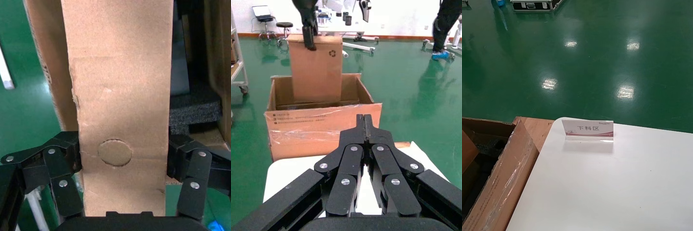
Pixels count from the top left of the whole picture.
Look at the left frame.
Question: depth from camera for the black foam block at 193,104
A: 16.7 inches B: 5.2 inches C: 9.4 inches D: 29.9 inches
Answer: A

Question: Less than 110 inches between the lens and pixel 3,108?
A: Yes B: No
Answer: A

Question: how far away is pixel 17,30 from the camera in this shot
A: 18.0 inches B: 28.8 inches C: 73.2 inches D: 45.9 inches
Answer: D

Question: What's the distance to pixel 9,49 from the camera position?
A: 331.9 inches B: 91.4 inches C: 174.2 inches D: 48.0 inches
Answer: D

